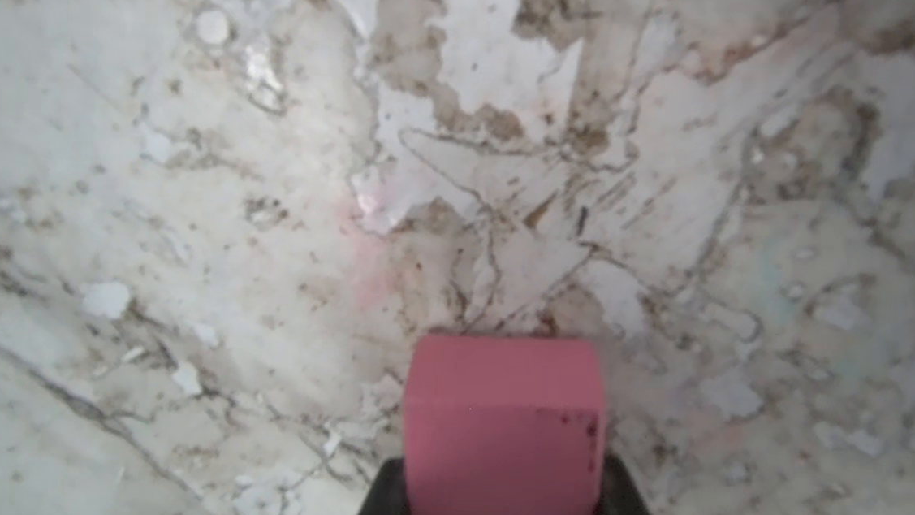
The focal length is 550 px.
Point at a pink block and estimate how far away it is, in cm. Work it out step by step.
Position in the image: (502, 404)
Opposite edges: (411, 504), (594, 504)
Size in pixels = 594 − 411 = 183 px
Actual size ≈ 2.7 cm
Distance from the camera = focal length × actual size ÷ size in pixels = 550 × 2.7 ÷ 183 = 8.1 cm
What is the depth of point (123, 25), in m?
0.078
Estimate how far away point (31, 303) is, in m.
0.094
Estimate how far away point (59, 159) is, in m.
0.086
